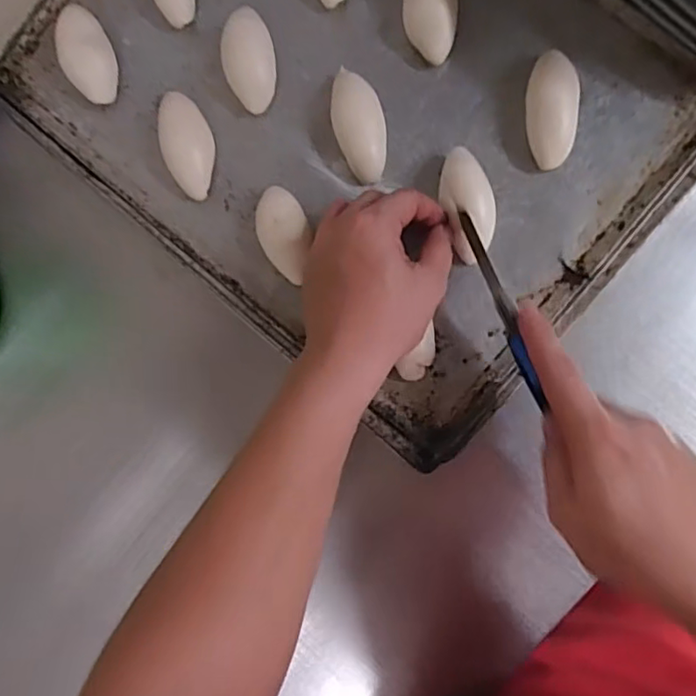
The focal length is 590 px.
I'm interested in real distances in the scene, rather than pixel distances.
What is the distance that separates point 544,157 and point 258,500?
0.298 m

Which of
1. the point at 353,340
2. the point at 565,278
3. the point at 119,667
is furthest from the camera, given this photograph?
the point at 565,278

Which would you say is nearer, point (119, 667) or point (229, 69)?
point (119, 667)

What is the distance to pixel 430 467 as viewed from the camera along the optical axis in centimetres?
42.6

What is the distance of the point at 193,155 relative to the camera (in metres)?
0.441

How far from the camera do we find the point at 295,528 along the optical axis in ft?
1.033

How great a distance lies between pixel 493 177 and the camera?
425 mm

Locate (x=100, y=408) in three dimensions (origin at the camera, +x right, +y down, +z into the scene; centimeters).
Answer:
(-23.5, 5.7, 55.8)

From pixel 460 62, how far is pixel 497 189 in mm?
101

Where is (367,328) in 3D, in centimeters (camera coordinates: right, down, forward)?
(1.2, -1.2, 34.3)

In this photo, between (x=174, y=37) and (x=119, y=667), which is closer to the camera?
(x=119, y=667)

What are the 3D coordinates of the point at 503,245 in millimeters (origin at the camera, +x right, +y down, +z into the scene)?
(111, -73, 418)

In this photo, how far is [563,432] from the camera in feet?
1.053

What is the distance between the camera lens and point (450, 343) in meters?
0.425

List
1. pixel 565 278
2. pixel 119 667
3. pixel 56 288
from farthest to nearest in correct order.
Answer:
1. pixel 56 288
2. pixel 565 278
3. pixel 119 667

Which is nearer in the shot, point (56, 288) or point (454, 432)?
point (454, 432)

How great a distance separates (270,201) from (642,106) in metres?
0.271

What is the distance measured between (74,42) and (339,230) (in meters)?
0.265

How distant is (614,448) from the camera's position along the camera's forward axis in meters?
0.302

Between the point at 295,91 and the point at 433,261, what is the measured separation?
18.5 cm

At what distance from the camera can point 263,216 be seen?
418 millimetres

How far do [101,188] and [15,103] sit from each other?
0.101 m

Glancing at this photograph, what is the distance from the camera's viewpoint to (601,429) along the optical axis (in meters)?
0.308
